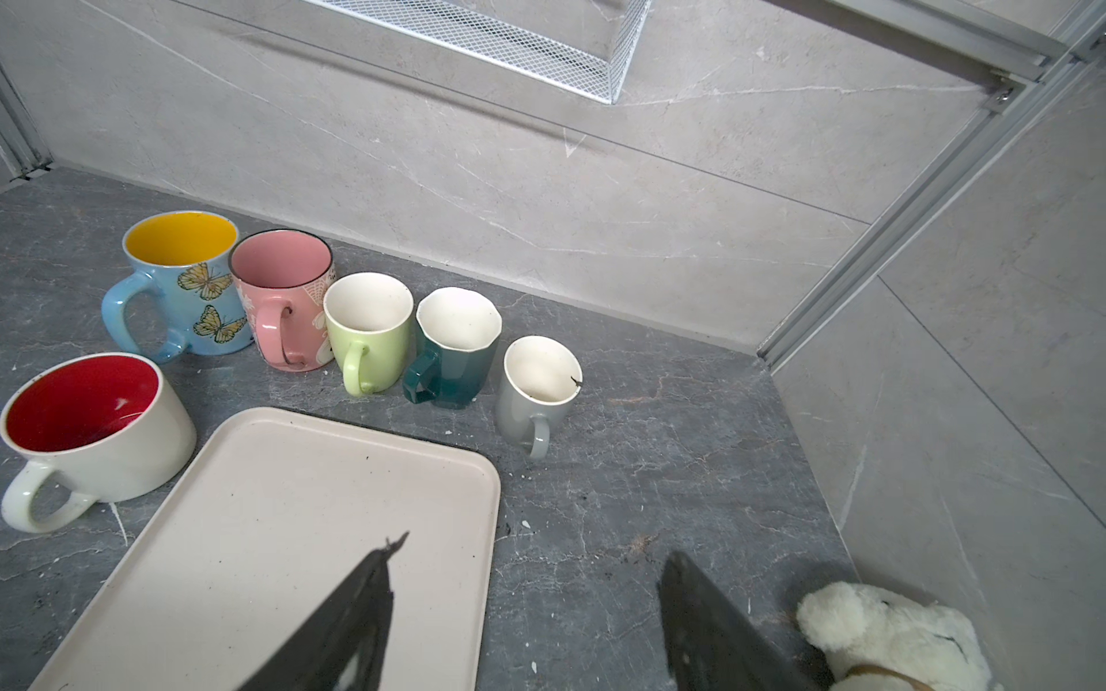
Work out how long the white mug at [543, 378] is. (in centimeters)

10.9 cm.

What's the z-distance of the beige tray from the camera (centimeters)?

35.2 cm.

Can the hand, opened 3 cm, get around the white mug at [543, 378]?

No.

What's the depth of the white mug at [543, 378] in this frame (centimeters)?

41.0 cm.

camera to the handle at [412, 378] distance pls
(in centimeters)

35.2 cm.

